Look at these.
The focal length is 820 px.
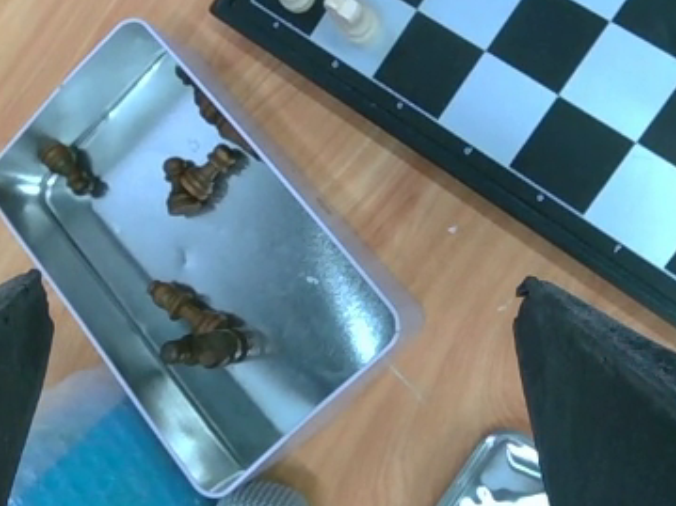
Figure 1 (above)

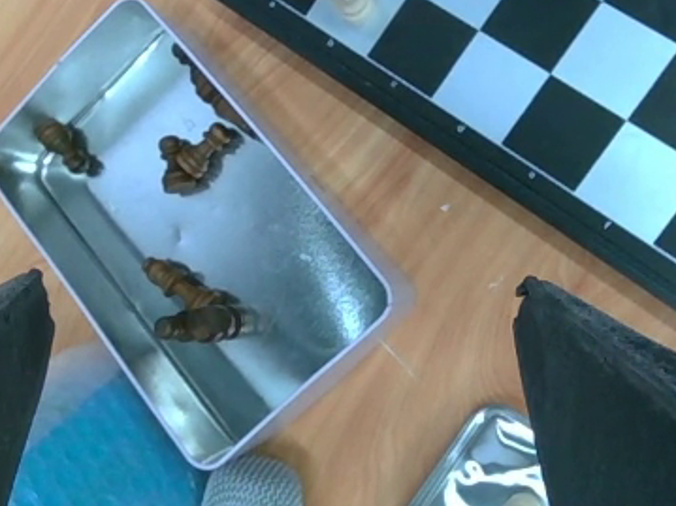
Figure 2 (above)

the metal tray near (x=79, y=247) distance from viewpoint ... 16.2 inches.
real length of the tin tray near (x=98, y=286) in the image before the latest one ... 7.7 inches.
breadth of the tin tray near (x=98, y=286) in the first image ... 4.7 inches.
